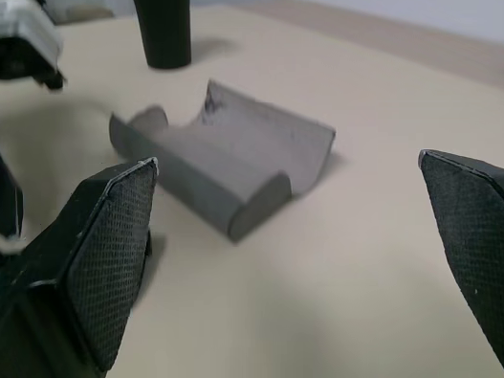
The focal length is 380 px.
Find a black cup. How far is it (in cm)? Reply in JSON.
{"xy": [171, 52], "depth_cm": 49.1}
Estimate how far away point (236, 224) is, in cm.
23.2
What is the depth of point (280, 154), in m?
0.308
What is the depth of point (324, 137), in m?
0.289
